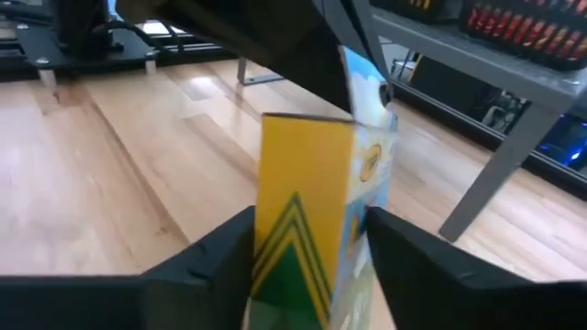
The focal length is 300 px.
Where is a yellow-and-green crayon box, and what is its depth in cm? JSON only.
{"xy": [326, 155], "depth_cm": 7.4}
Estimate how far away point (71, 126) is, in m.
0.27
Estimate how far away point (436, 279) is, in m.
0.07
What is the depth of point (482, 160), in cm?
36.8
